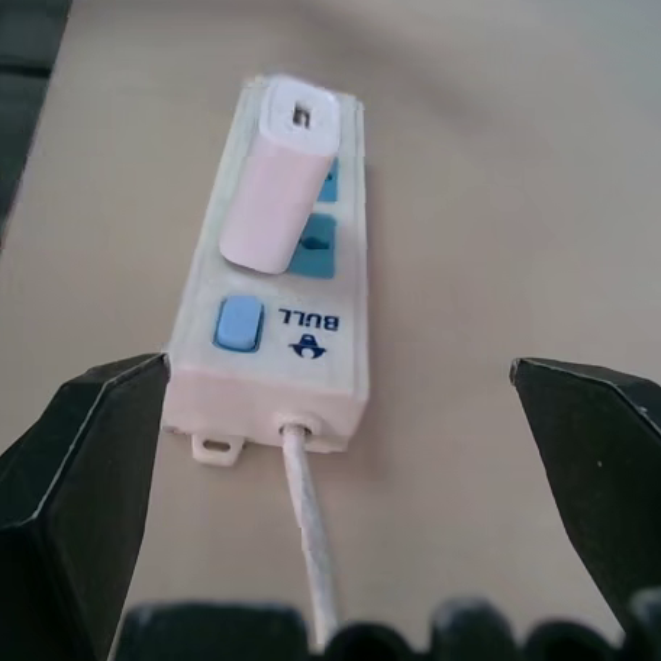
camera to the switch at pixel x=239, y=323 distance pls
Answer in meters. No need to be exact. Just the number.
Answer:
0.17
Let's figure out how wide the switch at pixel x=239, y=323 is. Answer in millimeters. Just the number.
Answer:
13
